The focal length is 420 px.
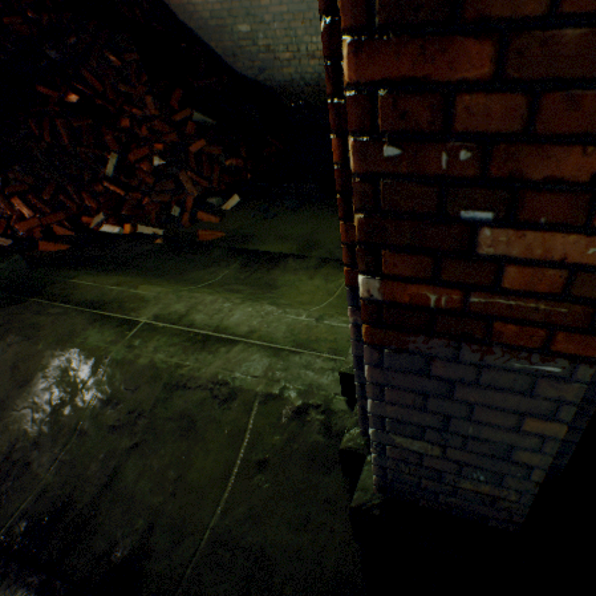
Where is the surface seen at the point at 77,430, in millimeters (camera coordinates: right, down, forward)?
(-1531, 949, 3055)

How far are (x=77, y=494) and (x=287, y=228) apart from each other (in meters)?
3.63

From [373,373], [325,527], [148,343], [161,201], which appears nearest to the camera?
[373,373]

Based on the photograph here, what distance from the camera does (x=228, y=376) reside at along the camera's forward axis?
289 cm

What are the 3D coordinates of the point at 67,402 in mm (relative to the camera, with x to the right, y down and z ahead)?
(-1671, 786, 3205)

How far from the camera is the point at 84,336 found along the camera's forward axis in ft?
11.4

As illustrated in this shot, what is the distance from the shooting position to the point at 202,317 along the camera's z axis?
136 inches

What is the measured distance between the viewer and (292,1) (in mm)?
6139

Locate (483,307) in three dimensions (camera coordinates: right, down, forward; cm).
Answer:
(50, 3, 110)

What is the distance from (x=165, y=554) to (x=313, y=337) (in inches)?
63.1

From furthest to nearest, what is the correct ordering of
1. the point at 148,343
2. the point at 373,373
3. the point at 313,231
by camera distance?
the point at 313,231, the point at 148,343, the point at 373,373

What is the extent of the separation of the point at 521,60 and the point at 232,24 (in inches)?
275

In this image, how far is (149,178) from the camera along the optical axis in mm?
6382

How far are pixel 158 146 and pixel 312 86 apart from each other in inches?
96.3

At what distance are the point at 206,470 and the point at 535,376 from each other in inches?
83.1

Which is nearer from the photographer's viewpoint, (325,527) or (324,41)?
(324,41)

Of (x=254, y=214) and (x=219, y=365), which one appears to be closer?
(x=219, y=365)

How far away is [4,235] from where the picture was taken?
5.86 metres

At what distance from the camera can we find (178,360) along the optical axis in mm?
3096

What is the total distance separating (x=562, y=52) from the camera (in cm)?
73

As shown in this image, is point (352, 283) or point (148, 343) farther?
point (148, 343)

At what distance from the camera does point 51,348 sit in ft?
11.4

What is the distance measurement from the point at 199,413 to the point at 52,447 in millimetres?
1097
